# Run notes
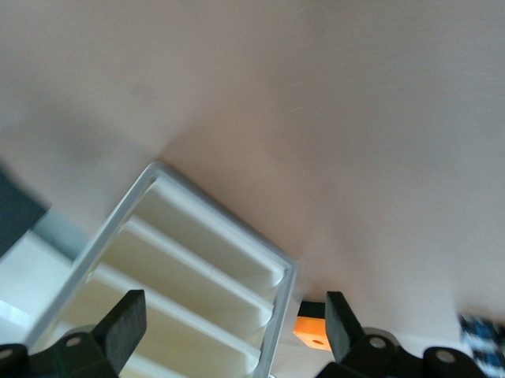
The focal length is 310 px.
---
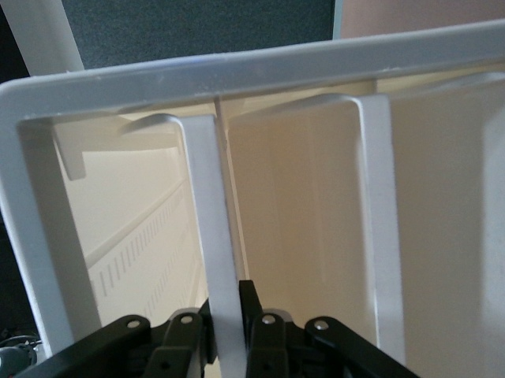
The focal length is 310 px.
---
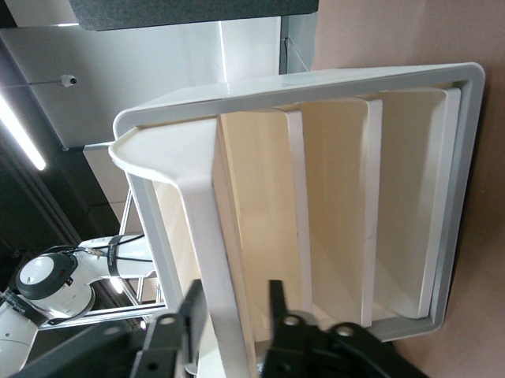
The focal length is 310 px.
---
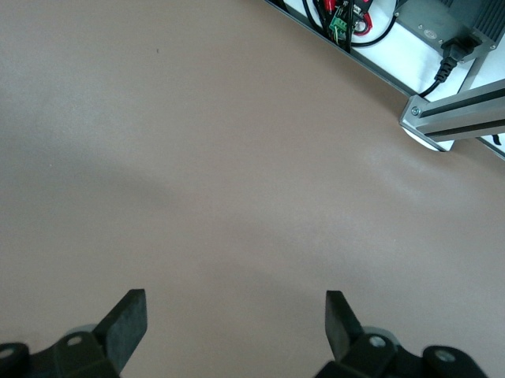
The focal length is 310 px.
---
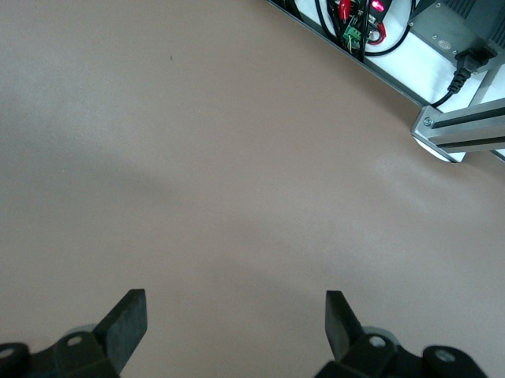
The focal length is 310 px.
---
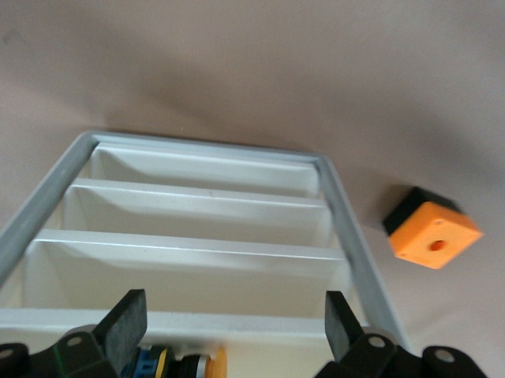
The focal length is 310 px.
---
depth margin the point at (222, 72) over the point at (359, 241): 42 millimetres
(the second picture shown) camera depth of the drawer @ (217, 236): 112 millimetres
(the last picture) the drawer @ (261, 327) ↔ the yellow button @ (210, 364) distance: 46 millimetres
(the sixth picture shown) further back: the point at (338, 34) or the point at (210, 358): the point at (338, 34)
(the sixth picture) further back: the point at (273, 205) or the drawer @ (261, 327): the point at (273, 205)
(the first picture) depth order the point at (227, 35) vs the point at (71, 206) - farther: the point at (71, 206)
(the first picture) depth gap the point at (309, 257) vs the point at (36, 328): 196 millimetres
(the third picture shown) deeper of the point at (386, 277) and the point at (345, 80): the point at (386, 277)
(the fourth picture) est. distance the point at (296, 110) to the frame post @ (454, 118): 173 millimetres
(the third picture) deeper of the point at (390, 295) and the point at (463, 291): the point at (390, 295)
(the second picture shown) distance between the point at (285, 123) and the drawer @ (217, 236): 153 millimetres
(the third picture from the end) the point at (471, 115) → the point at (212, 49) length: 287 millimetres
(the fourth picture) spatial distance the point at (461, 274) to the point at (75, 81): 546 millimetres
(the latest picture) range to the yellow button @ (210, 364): 209 millimetres
